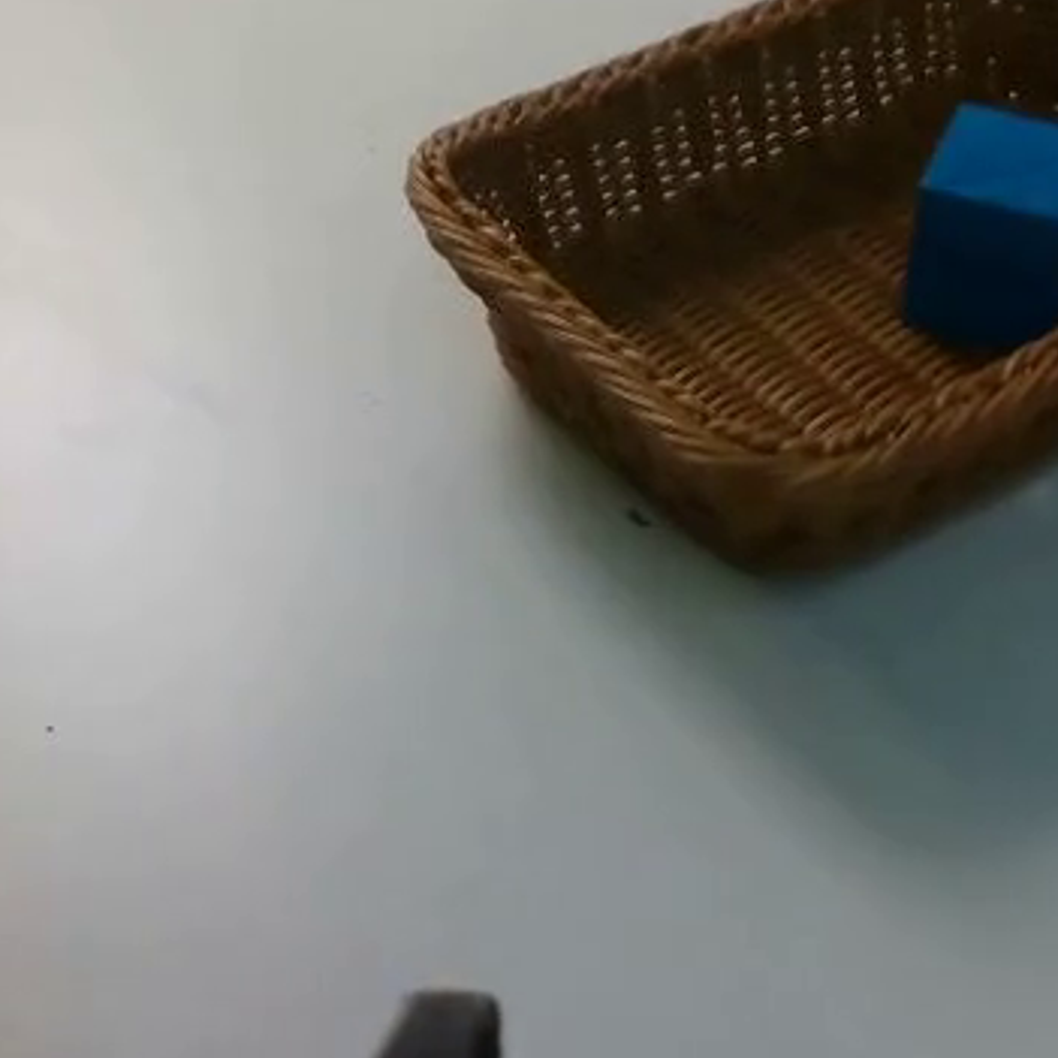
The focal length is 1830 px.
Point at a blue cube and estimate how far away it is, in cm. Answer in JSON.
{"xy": [1014, 182], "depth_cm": 52.9}
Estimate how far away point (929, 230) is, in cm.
53.6
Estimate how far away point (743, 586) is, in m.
0.511
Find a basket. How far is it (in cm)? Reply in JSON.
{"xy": [679, 221], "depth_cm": 59.9}
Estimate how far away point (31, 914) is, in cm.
43.5
